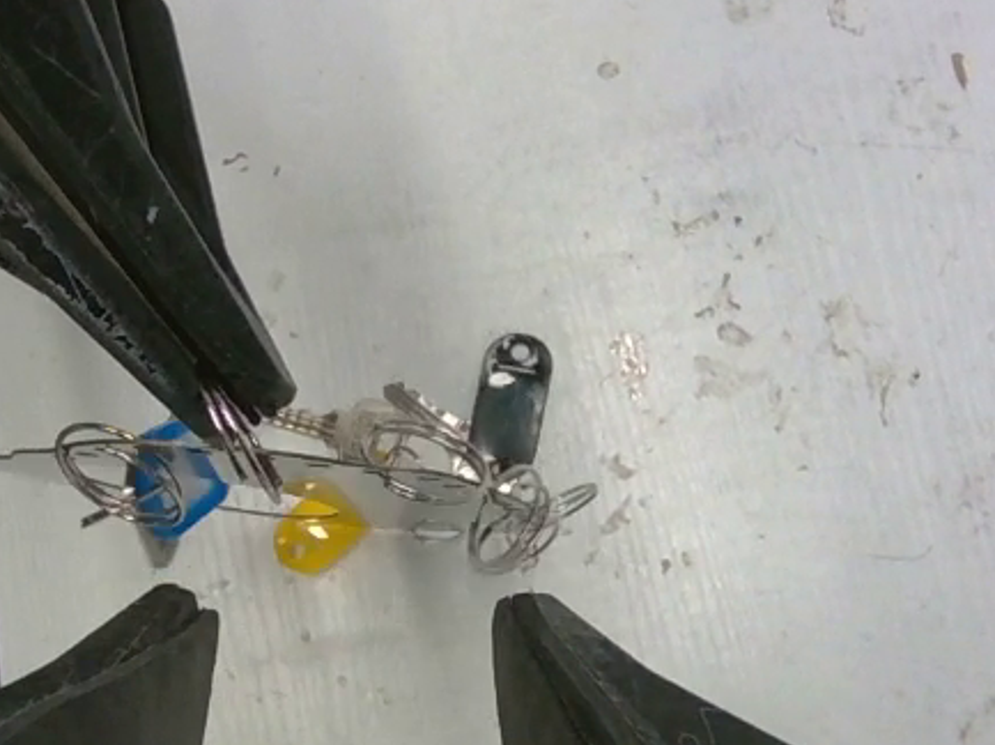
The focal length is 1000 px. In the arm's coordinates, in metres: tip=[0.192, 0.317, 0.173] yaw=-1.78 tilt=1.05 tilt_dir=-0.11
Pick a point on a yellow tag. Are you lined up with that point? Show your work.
Yellow tag: pixel (322, 530)
Where the gripper would land if lowered vertically: (445, 639)
Gap right in the image ≈ -0.039 m
Gap up in the image ≈ 0.036 m
Image right, in the arm's axes = (cos(yaw), sin(yaw)) = (cos(-1.78), sin(-1.78)) = (-0.208, -0.978)
Image up, in the arm's axes = (-sin(yaw), cos(yaw)) = (0.978, -0.208)
Move = gap right * image right + gap up * image up = -0.039 * (-0.208, -0.978) + 0.036 * (0.978, -0.208) = (0.043, 0.031) m
Goal = tip + move = (0.192, 0.317) + (0.043, 0.031) = (0.235, 0.348) m
Distance to move = sqrt(0.043^2 + 0.031^2) = 0.053 m
Lined up (within 0.02 m)? 0.053 >= 0.02, so no
